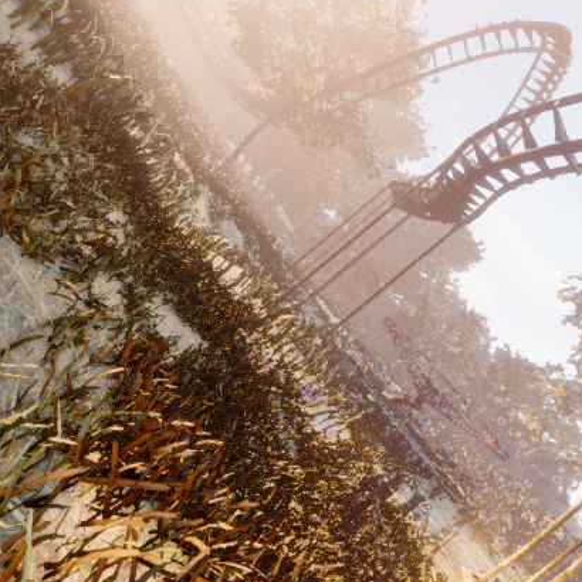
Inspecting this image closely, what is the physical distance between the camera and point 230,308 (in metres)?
10.8

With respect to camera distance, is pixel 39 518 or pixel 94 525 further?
pixel 94 525

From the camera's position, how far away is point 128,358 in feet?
12.9

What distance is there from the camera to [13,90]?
5.32 meters

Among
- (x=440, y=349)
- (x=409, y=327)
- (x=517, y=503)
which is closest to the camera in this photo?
(x=517, y=503)

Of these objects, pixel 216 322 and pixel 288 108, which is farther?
pixel 288 108

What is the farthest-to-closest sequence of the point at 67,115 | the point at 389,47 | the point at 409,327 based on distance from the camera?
the point at 409,327, the point at 389,47, the point at 67,115

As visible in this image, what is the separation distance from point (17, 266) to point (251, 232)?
77.7ft

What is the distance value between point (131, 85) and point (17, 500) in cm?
1012

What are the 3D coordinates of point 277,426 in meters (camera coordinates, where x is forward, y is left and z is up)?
(9.04, 0.29, -2.51)

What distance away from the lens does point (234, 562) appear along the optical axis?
3.00 meters

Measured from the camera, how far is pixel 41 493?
2270mm

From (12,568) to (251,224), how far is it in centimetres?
2575

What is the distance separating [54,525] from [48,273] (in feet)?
7.08

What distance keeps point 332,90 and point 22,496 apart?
103ft

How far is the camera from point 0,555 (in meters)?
1.90

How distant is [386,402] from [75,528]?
83.0 ft

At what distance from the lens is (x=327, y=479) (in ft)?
37.4

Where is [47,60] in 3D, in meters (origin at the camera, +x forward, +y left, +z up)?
(7.37, 4.30, 4.07)

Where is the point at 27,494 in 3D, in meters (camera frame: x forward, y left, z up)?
(2.19, 1.23, -0.93)

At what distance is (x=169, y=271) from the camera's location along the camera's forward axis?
900 centimetres

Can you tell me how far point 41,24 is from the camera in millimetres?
8445

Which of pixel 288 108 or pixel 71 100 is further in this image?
pixel 288 108
